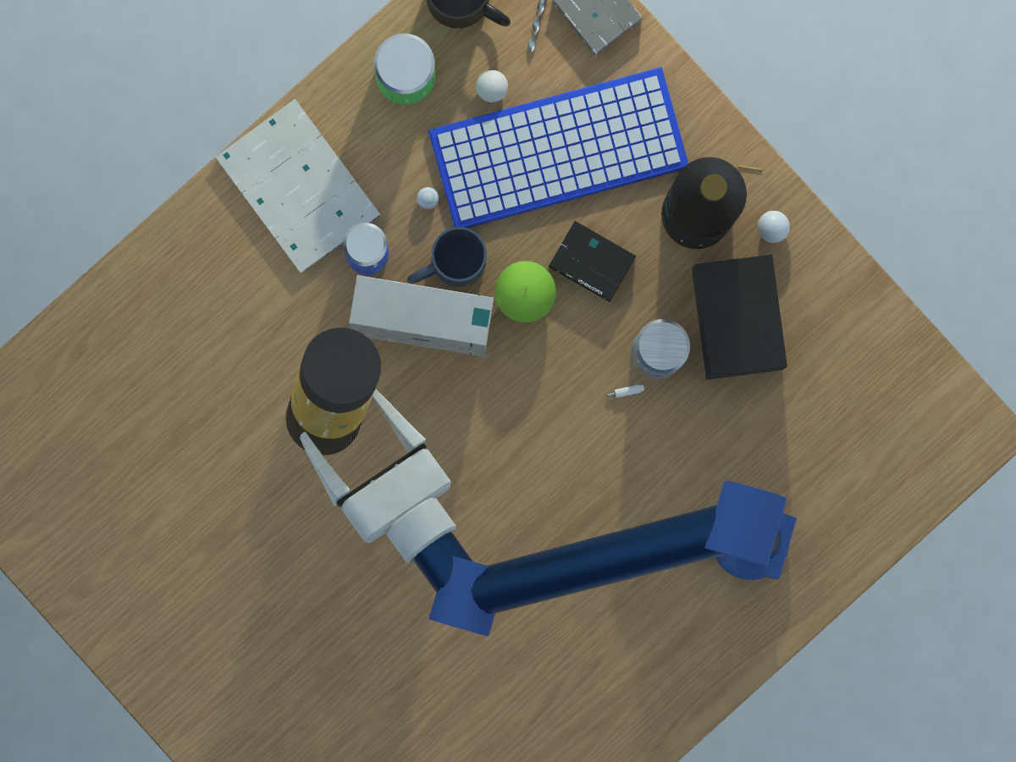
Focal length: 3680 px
1. Find the distance between the box seen at (421, 316) and the camera. Round it. Use a full sentence.
The photo places the box seen at (421, 316) at a depth of 436cm.
2. Need to know the nearer one: the point at (809, 24) or the point at (459, 271). Use a full sentence.
Out of the point at (809, 24) and the point at (459, 271), closest to the camera is the point at (459, 271).
3. Is the point at (952, 196) more in the foreground than the point at (721, 594)?
nope
